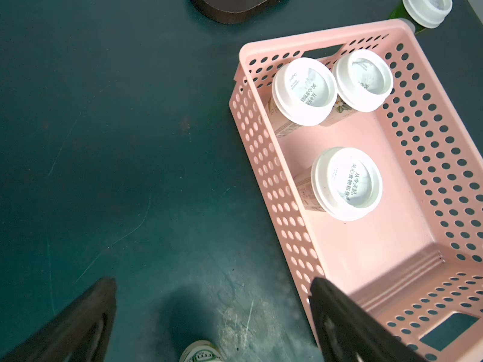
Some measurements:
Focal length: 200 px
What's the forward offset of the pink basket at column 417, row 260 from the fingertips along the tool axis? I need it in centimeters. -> 14.0 cm in the pointing direction.
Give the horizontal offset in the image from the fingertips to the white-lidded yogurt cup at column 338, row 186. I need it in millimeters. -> About 128 mm right.
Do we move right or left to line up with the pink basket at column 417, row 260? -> Right, that's it.
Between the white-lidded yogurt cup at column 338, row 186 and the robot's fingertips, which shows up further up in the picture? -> In the picture, the white-lidded yogurt cup at column 338, row 186 appears further up.
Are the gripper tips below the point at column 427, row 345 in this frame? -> No.
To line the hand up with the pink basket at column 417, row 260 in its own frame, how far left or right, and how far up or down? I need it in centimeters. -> It's 28.6 cm right and 14.1 cm down in the gripper's frame.
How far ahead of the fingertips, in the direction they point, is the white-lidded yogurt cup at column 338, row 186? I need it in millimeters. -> About 118 mm, forward only.
